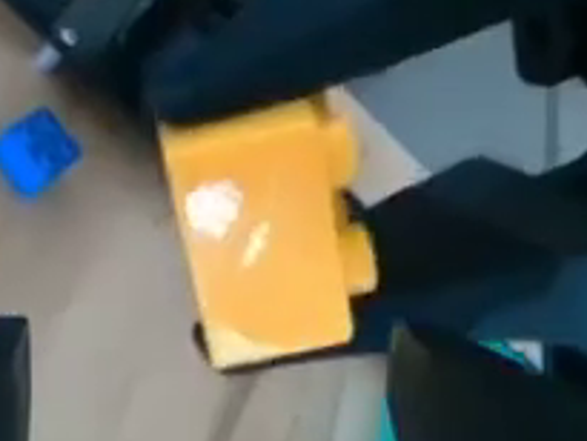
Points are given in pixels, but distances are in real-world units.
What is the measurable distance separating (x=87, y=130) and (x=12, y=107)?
4.7 centimetres

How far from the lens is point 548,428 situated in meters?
0.08

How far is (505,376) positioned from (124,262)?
39.2cm

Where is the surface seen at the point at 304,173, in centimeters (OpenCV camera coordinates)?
(0.1, -0.6, 12.4)

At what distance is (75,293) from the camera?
438 mm

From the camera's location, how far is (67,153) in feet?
1.47

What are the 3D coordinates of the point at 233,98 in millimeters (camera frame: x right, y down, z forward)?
(-8, -16, 124)

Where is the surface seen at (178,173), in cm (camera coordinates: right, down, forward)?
(-1.5, -0.6, 12.1)

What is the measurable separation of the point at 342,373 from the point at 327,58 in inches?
17.79

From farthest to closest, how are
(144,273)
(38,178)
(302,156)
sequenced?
(144,273)
(38,178)
(302,156)

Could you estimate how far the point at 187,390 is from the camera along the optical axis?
0.47m

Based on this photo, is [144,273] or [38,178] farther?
[144,273]

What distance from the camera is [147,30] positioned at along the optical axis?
50.9cm

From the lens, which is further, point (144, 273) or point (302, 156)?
point (144, 273)

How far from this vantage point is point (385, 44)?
13.0 cm

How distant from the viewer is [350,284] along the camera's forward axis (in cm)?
13.4

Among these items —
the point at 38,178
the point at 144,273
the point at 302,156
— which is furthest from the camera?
the point at 144,273

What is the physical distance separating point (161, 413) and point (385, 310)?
32.0 centimetres

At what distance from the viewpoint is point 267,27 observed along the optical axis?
0.425 feet

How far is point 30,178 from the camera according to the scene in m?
0.43

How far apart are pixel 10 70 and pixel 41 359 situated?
0.16 meters

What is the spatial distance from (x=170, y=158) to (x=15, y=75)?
379 mm

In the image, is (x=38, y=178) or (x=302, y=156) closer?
(x=302, y=156)
